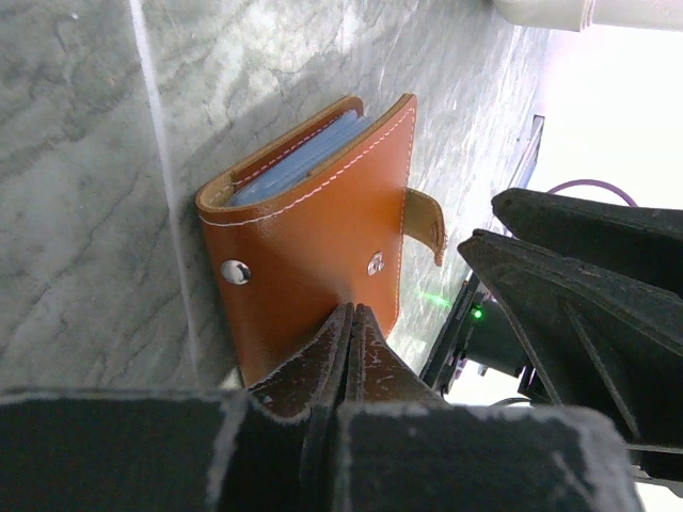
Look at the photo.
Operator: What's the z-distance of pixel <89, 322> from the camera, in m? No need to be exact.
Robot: 0.09 m
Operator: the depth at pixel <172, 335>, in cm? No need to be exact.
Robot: 11 cm
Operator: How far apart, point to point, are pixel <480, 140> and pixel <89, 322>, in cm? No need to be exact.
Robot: 28 cm
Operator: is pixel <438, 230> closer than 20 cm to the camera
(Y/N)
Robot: Y
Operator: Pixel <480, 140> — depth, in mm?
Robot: 312 mm
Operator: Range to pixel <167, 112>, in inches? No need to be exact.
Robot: 4 in
